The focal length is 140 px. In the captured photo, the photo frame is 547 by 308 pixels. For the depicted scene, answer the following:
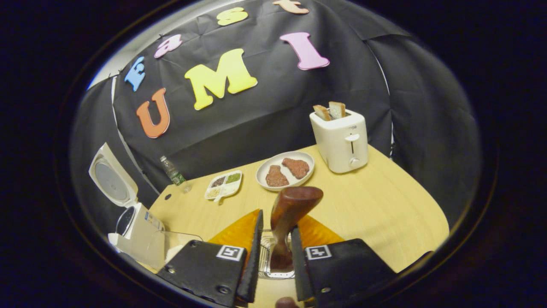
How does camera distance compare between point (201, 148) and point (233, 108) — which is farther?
point (201, 148)

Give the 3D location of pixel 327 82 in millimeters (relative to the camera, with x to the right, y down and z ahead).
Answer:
(264, -418, 553)

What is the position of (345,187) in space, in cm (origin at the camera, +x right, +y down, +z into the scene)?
(17.9, 8.6, 30.3)

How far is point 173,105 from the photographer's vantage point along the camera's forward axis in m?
0.584

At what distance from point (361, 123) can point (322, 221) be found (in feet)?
0.860

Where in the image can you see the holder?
(280,273)

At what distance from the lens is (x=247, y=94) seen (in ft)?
1.931

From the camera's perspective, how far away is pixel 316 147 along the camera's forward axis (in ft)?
1.746

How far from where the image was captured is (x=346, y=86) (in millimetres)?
554

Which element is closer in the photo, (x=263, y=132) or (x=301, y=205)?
(x=301, y=205)

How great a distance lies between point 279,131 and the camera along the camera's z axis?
0.659 meters

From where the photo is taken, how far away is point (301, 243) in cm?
7.5

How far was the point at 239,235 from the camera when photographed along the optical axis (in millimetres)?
88

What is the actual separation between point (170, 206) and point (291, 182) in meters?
0.588

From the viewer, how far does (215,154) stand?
2.301 feet

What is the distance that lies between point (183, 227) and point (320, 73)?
0.938 m

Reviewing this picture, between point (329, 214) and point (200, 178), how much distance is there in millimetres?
647
